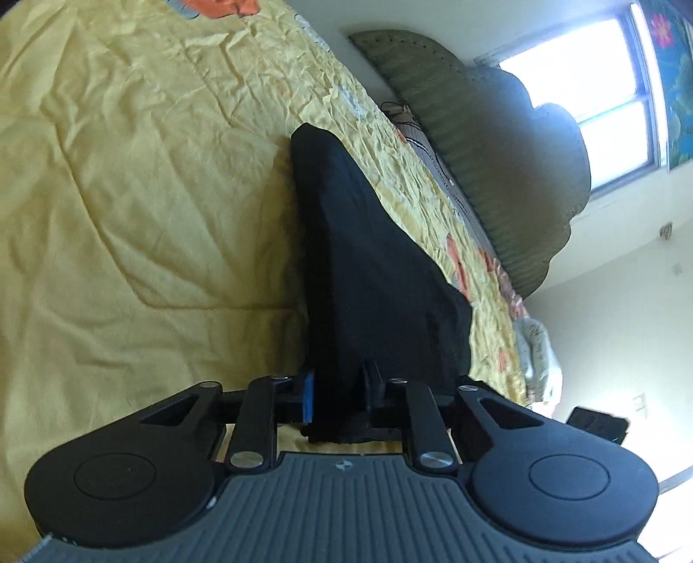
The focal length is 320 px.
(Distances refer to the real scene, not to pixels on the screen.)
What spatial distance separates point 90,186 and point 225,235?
0.078 meters

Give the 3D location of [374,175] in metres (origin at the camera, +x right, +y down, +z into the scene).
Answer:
(0.042, -0.149, 0.396)

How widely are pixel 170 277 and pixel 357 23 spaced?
1.404 m

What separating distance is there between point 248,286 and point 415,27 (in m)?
1.419

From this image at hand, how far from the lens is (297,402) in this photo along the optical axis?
0.091 meters

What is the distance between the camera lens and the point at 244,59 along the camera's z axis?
0.241 m

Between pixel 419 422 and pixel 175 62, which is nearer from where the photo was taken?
pixel 419 422

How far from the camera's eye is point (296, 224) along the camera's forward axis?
0.219m

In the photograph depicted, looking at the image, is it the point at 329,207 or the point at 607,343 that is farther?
the point at 607,343

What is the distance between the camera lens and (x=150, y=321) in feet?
0.372

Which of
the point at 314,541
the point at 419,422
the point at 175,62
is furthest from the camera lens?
the point at 175,62

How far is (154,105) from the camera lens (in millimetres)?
142

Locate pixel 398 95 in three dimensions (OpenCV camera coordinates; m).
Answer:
(0.250, -0.867, 1.231)

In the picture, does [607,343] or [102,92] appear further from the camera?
[607,343]

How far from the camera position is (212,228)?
6.16 inches

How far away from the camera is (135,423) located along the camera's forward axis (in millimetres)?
65

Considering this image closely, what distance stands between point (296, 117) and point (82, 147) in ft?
0.741

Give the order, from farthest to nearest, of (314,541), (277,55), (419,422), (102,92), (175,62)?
(277,55)
(175,62)
(102,92)
(419,422)
(314,541)

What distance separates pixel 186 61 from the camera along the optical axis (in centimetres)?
17.5

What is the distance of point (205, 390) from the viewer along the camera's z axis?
90 mm

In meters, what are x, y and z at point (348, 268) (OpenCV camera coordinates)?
(0.004, -0.014, 0.196)

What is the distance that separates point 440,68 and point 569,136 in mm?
790

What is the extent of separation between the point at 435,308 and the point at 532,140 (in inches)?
60.37
